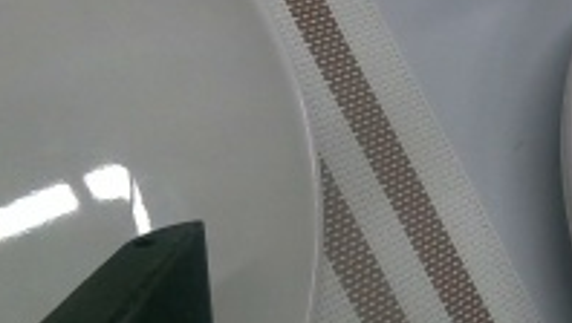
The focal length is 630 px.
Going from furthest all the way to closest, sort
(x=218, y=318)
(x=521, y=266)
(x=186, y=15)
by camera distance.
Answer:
(x=521, y=266) > (x=186, y=15) > (x=218, y=318)

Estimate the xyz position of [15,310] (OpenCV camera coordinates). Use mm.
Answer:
(-51, 29, 125)

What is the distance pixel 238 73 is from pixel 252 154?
0.02 metres

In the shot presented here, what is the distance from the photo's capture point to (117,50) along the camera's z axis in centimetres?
14.7

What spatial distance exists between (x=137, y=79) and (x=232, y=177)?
0.101 ft

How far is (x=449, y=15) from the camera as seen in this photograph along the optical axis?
0.615 ft

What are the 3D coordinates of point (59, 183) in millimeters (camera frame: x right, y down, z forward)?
(-46, 5, 135)

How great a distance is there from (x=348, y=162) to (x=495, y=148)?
48 mm

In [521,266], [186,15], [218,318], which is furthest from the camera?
[521,266]

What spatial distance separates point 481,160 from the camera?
17.4 centimetres

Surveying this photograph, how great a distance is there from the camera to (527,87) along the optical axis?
0.19m

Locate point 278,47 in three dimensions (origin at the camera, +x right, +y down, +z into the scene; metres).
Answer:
(-0.001, -0.025, 0.143)

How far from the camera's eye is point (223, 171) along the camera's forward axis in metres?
0.14

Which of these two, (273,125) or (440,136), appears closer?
(273,125)

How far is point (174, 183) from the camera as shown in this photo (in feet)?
0.46

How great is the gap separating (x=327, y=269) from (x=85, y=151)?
0.06 m

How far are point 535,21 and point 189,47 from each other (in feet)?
0.38

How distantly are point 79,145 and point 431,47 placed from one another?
0.10 metres

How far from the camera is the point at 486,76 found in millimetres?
185

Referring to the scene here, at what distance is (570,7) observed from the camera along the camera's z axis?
0.21m

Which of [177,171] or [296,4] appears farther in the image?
[296,4]

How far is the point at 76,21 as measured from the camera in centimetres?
14.7

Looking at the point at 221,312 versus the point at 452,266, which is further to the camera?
the point at 452,266
